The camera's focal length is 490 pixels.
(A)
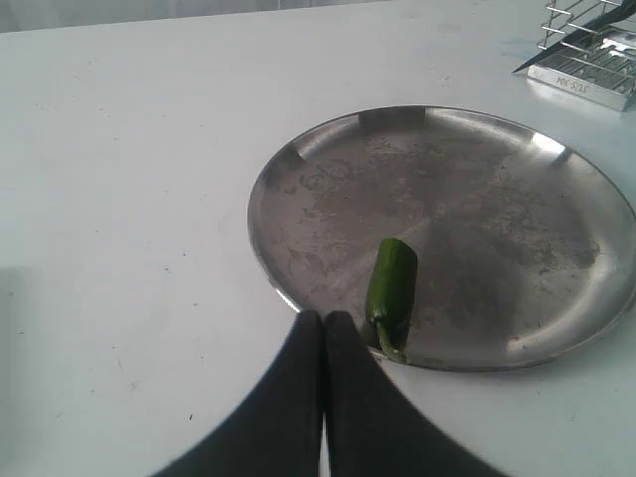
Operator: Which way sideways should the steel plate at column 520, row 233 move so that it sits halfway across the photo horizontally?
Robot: left
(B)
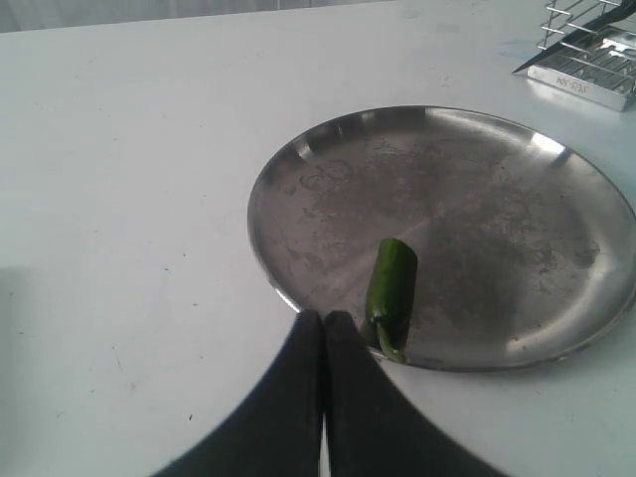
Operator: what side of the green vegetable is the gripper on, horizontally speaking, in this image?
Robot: left
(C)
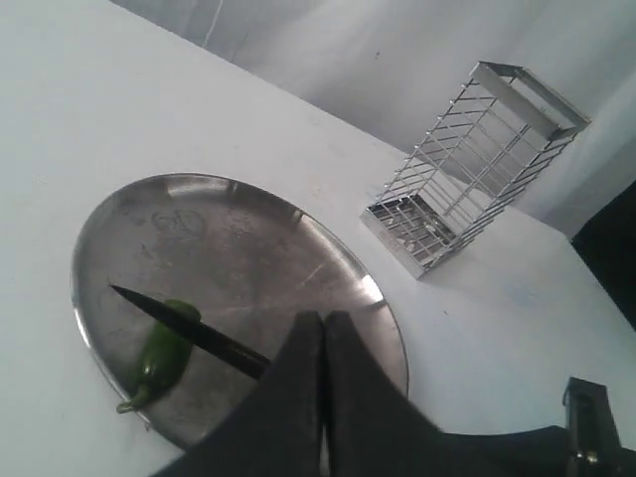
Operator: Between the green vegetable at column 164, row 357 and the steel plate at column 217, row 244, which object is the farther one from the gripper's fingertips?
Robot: the steel plate
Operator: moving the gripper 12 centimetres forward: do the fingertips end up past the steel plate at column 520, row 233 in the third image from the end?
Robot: nope
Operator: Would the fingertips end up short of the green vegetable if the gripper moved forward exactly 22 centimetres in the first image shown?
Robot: nope
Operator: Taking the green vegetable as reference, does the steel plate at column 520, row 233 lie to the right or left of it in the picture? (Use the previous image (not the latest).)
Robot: right
